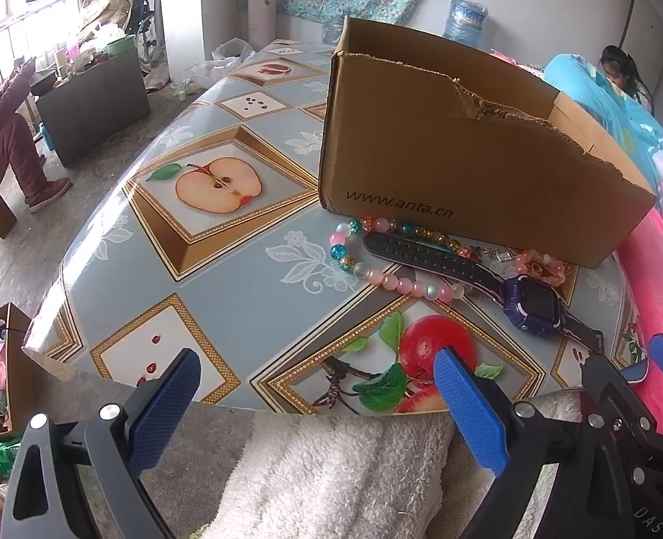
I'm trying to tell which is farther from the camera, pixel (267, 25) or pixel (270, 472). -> pixel (267, 25)
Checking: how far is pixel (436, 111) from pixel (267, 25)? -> 208.6 centimeters
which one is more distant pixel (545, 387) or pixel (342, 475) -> pixel (545, 387)
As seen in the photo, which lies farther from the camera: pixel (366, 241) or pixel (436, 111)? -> pixel (366, 241)
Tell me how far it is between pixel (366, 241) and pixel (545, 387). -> 16.7 centimeters
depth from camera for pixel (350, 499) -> 12.1 centimeters
